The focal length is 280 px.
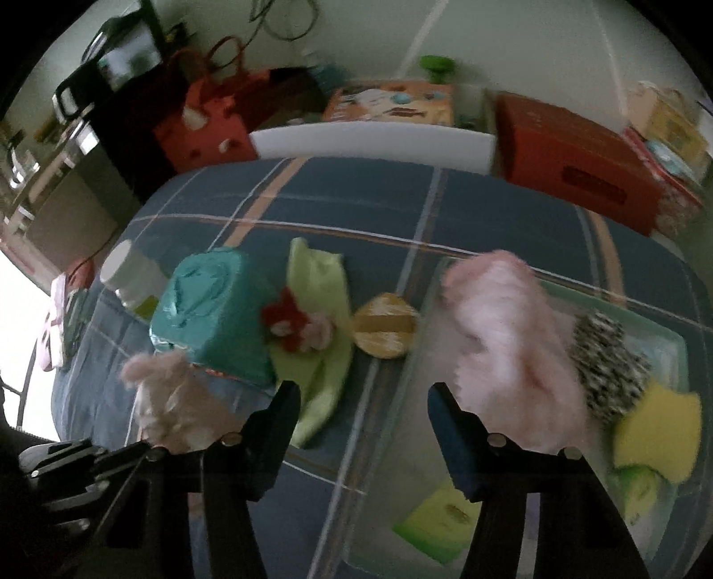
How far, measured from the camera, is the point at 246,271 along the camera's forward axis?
0.537 feet

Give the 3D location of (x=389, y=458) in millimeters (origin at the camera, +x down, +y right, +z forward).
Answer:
(99, 20, 171)

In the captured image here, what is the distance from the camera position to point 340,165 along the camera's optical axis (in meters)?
0.34

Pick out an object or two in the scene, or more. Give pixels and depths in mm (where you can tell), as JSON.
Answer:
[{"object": "green packet", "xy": [437, 517], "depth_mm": 129}, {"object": "spotted scrunchie", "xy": [606, 361]}, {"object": "green cloth", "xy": [321, 294], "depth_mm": 232}, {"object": "rag", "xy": [174, 401], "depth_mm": 104}, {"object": "red-and-pink trinket", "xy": [294, 325], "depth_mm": 187}, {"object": "yellow sponge", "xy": [655, 428]}]

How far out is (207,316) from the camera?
14.8cm

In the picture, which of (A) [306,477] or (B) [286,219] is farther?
(B) [286,219]

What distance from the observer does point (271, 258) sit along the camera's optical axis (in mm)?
271

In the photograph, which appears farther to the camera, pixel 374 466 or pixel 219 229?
pixel 219 229

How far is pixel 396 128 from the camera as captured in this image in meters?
0.33

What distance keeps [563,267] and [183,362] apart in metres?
0.32

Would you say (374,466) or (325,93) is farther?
(325,93)

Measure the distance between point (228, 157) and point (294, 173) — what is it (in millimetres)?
242

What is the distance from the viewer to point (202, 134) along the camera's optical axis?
412 millimetres

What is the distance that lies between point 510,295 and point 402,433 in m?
0.12

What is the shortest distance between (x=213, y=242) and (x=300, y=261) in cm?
14.1

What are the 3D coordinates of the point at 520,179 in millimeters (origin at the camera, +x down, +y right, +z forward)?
(-217, 257, 347)

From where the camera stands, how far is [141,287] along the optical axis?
0.667 ft

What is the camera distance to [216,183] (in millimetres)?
374
